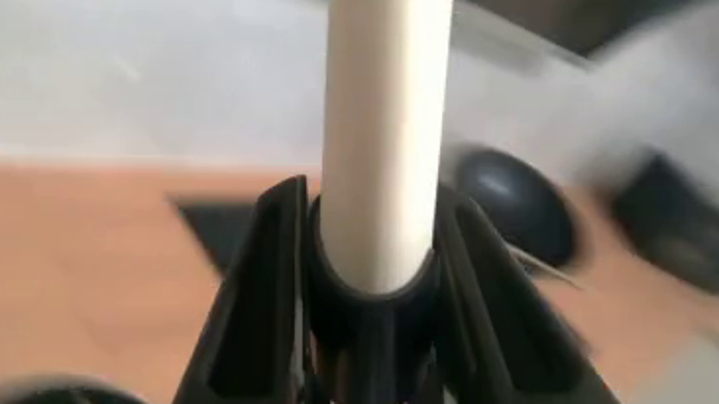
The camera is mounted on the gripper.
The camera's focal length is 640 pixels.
What's the range from the camera to the point at (183, 153)? Answer: 2.8 ft.
What's the range from the camera to the point at (700, 128)? Answer: 5.8 ft.
What's the range from the camera to the point at (303, 75)? Answer: 3.0 ft.
What's the range from the camera to the point at (83, 222)? Answer: 2.2 ft.
